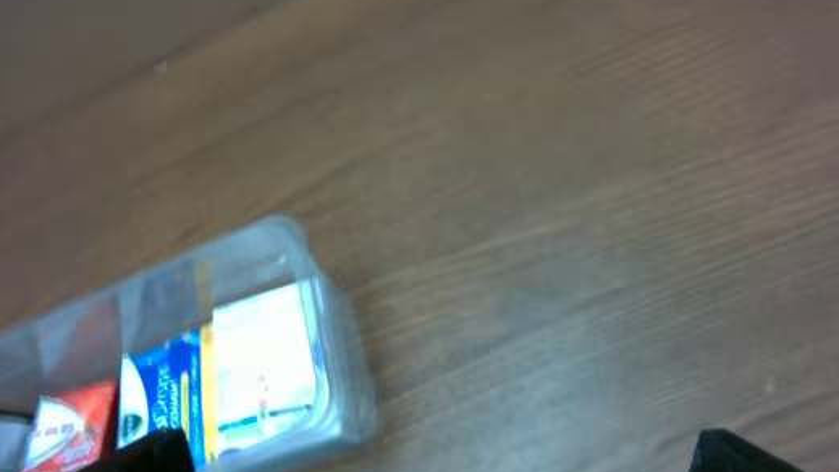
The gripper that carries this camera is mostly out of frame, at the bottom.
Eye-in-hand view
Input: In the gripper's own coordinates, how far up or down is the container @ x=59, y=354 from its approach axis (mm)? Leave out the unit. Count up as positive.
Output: -139
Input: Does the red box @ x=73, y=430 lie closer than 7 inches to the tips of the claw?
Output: no
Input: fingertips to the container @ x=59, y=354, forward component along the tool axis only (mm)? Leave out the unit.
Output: 236
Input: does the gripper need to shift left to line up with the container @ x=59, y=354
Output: yes
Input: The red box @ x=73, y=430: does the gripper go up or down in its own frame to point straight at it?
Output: down
